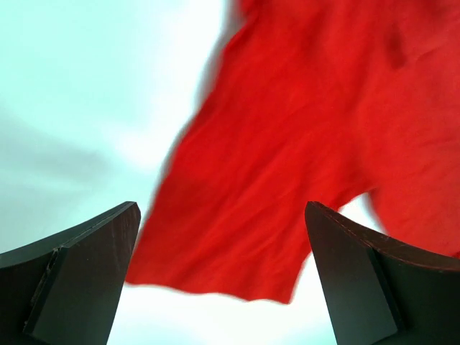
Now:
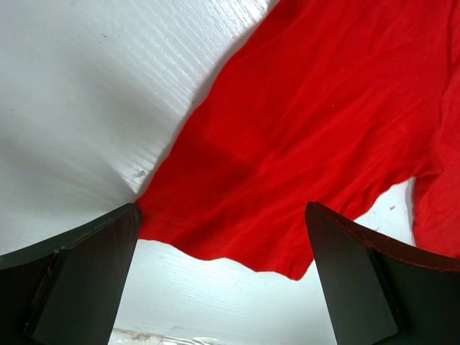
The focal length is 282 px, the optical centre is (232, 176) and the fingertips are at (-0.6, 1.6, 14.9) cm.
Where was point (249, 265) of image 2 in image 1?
[240, 295]
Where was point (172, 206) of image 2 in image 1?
[161, 254]
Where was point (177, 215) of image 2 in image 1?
[165, 260]
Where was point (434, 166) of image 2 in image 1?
[372, 182]
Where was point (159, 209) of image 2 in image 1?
[150, 257]
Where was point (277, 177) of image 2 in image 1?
[240, 217]
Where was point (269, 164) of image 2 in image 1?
[232, 208]
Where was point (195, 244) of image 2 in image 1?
[186, 281]
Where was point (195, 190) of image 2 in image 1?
[176, 237]
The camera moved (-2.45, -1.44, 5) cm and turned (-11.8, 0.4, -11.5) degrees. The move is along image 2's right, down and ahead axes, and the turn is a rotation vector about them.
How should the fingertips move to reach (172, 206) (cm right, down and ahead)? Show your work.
Same point in image 1: (161, 254)
Lens distortion: small
Corrected for the turn = (161, 254) rotated by (11.8, -0.4, 11.5) degrees = (153, 179)
Disparity in y = 179 - 206 = -27 px
Pixels from centre = 179 - 176 = 3 px
Depth = (focal length * move down - pixels from centre * move ahead) / disparity = (282 * (-1.44) - 3 * 5) / (-27) = (-406.08 - 15) / (-27) = -421.08 / (-27) = 15.6 cm
Right of the camera = (x - centre x) * depth / focal length = (172 - 232) * 15.6 / 282 = -3.3 cm
Down from the camera = (y - centre y) * depth / focal length = (206 - 176) * 15.6 / 282 = 1.7 cm
From the fingertips = (right, down, depth) - fingertips = (-3.3, 1.7, 15.6) - (-0.6, 1.6, 14.9) = (-2.7, 0.1, 0.7) cm
Would closing now pinch that exact spot? maybe
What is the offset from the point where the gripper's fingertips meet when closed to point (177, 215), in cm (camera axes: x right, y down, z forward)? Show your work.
Same point in image 1: (165, 260)
Lens distortion: small
Corrected for the turn = (165, 260) rotated by (11.8, -0.4, 11.5) degrees = (156, 186)
Disparity in y = 186 - 215 = -29 px
Pixels from centre = 186 - 176 = 10 px
Depth = (focal length * move down - pixels from centre * move ahead) / disparity = (282 * (-1.44) - 10 * 5) / (-29) = (-406.08 - 50) / (-29) = -456.08 / (-29) = 15.7 cm
Right of the camera = (x - centre x) * depth / focal length = (177 - 232) * 15.7 / 282 = -3.1 cm
Down from the camera = (y - centre y) * depth / focal length = (215 - 176) * 15.7 / 282 = 2.2 cm
From the fingertips = (right, down, depth) - fingertips = (-3.1, 2.2, 15.7) - (-0.6, 1.6, 14.9) = (-2.5, 0.6, 0.8) cm
Would closing now pinch that exact spot? maybe
